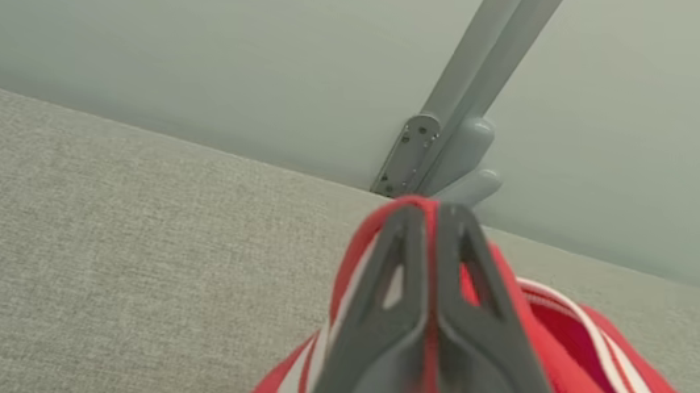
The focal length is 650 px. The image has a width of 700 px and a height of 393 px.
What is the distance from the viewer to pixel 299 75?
613mm

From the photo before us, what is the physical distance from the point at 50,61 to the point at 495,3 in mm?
410

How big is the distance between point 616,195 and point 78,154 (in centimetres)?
59.8

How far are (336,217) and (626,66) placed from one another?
401 mm

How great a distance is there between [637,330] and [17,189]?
1.060ft

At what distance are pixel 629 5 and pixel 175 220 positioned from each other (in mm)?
455

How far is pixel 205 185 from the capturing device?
12.65 inches

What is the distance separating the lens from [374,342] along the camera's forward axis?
76 mm

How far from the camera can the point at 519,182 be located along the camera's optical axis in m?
0.719

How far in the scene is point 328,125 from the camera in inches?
25.85

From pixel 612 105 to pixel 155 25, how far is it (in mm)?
443

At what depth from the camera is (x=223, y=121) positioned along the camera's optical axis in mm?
658

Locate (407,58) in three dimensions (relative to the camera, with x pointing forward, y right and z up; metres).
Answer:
(0.593, 0.055, 0.128)

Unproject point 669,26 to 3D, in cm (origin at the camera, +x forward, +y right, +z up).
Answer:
(56.3, 29.3, 15.6)

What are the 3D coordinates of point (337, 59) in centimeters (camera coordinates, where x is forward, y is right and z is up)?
(59.8, -1.0, 12.7)

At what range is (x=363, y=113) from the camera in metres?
0.642

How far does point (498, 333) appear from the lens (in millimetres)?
78

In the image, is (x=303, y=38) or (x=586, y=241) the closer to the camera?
(x=303, y=38)

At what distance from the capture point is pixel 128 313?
25.4 centimetres
